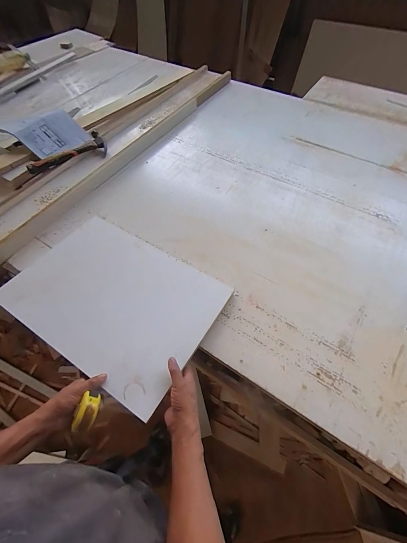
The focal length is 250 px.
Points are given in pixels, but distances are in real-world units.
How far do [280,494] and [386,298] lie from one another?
93.9 cm

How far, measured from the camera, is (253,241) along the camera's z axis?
2.393 ft

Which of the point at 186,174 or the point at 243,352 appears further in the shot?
the point at 186,174

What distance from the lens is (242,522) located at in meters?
1.00

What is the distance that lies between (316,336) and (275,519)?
0.93 m

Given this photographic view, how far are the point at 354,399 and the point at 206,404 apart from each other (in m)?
0.82

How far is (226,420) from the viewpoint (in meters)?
1.14

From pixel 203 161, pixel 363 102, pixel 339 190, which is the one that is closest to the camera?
pixel 339 190

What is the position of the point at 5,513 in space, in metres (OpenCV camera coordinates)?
(-0.164, 0.200, 0.207)

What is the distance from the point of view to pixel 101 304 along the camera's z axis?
737mm

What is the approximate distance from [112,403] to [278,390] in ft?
3.13

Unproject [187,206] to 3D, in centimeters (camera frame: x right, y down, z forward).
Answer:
(-5.1, -21.0, 80.5)

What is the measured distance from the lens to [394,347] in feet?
1.83

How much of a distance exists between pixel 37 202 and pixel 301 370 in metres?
0.89

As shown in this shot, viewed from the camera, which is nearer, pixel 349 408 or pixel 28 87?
pixel 349 408

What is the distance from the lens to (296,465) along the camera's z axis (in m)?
1.04

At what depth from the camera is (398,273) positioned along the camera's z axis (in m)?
0.65

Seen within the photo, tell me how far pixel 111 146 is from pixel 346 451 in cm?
118.5

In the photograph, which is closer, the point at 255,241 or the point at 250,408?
the point at 255,241

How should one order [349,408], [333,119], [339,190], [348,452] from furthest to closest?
1. [333,119]
2. [339,190]
3. [348,452]
4. [349,408]

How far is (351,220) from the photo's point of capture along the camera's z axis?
2.472 ft

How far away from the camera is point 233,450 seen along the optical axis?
3.601 feet

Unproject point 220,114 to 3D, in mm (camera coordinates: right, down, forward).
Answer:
(72, -659, 1048)
